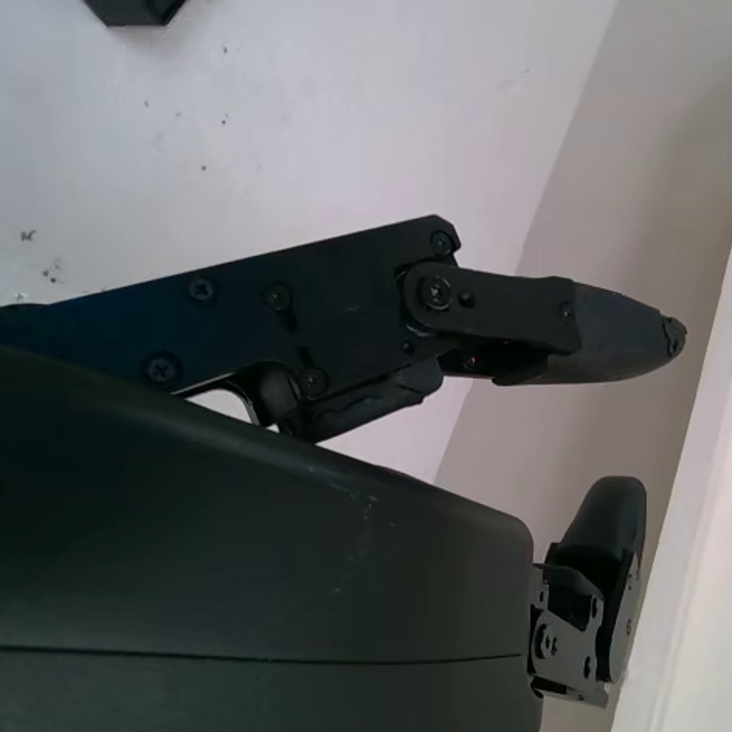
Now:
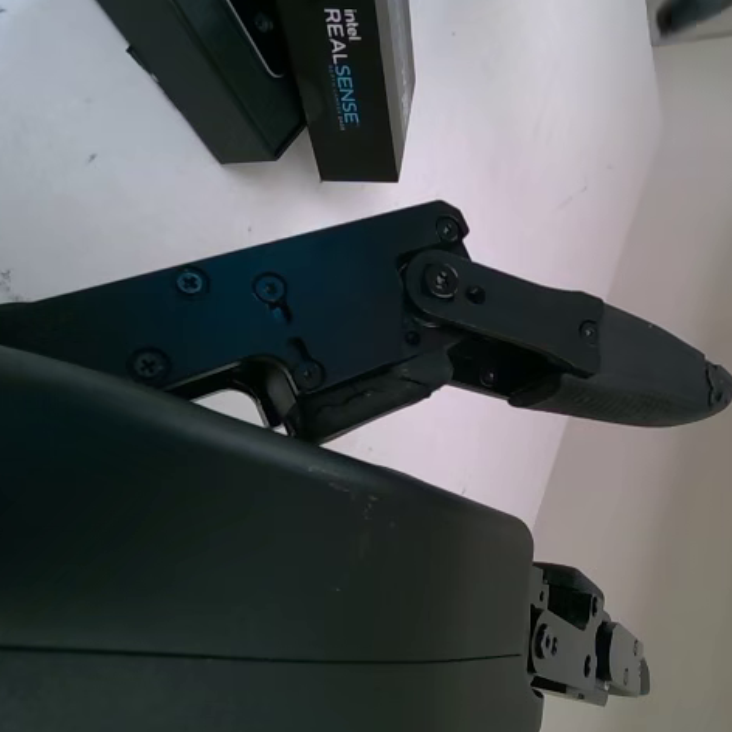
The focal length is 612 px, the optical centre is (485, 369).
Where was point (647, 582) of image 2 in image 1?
[571, 468]
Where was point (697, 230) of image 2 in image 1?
[642, 124]
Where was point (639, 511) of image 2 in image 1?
[567, 403]
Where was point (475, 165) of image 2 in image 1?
[403, 42]
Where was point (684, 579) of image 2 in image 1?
[605, 465]
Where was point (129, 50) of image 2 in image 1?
out of view
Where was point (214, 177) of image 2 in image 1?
[99, 43]
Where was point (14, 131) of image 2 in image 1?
out of view
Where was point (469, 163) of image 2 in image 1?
[396, 40]
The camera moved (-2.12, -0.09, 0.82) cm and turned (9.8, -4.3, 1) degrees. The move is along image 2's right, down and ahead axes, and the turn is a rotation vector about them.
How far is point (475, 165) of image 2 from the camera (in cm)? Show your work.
Match in image 1: (403, 42)
Lens distortion: small
With the camera's turn undone = (403, 42) rotated by (-9.8, 4.3, -1) degrees = (449, 169)
Disparity in x = 449 − 475 = -26 px
Pixels from centre = 449 − 485 = -36 px
Depth = (focal length × move right − pixels from centre × move ahead) ÷ disparity = (612 × (-2.12) − (-36) × 0.82) ÷ (-26) = (-1297.44 − (-29.52)) ÷ (-26) = -1267.92 ÷ (-26) = 48.8 cm
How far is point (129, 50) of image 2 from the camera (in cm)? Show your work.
Match in image 1: out of view, so can't triangulate
Estimated depth ≈ 24.2 cm
